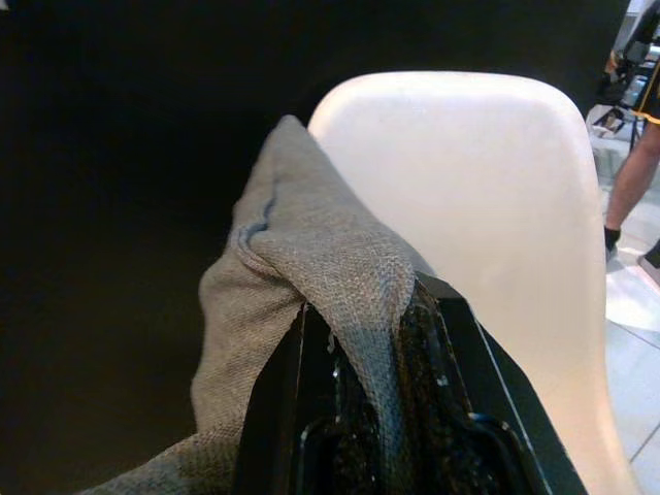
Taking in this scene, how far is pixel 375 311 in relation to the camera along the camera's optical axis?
0.074 metres

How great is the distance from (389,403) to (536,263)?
41.7 cm

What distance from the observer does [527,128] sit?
0.391 meters

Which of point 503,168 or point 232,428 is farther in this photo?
point 503,168

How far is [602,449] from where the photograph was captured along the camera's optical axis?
443 mm

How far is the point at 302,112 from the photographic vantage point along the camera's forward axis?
1.247 ft

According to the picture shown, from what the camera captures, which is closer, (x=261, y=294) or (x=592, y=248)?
(x=261, y=294)

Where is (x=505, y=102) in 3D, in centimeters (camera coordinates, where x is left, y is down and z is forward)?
(-16.2, -13.4, 38.8)

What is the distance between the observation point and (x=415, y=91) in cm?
38.9

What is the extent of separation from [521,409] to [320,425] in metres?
0.030

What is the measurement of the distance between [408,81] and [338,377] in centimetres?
37.5

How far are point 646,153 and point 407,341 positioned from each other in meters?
1.585

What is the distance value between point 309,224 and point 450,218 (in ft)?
1.072

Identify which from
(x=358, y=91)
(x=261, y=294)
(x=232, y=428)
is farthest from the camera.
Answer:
(x=358, y=91)

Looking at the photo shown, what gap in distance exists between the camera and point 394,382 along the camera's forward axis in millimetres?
67

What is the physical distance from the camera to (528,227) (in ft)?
1.375

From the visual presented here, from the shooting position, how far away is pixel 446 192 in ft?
1.372

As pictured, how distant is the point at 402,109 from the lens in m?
0.392

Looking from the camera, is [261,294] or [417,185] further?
[417,185]

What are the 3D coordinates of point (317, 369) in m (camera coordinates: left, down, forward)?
(0.002, 0.019, 0.065)

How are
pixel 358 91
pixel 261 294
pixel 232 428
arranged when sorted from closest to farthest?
pixel 232 428 < pixel 261 294 < pixel 358 91

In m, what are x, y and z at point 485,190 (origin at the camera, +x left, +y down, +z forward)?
(-0.152, -0.056, 0.414)

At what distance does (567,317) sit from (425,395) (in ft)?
1.464
